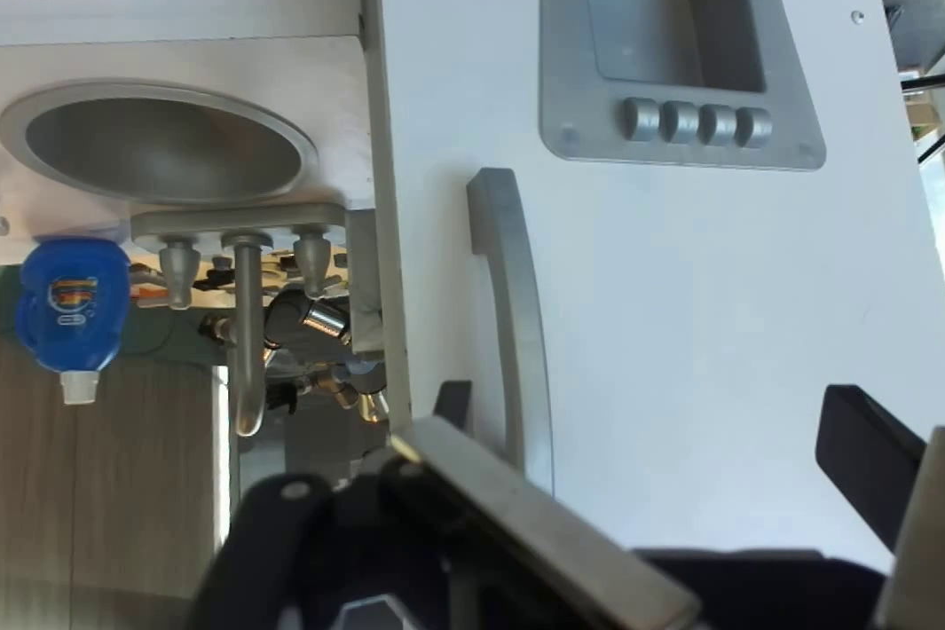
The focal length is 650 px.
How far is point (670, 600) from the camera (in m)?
0.072
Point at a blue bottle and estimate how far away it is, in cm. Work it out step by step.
Pixel: (74, 337)
Endpoints: (61, 386), (81, 236)
Apparent size = √((81 - 61)² + (386 - 236)²) = 151 px
Real size ≈ 11.4 cm
Distance from the camera = focal length · real size / apparent size = 650 · 11.4 / 151 = 49.1 cm
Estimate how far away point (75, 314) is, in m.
0.490
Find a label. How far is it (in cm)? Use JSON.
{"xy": [73, 295], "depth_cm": 49.0}
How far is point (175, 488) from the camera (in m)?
2.966
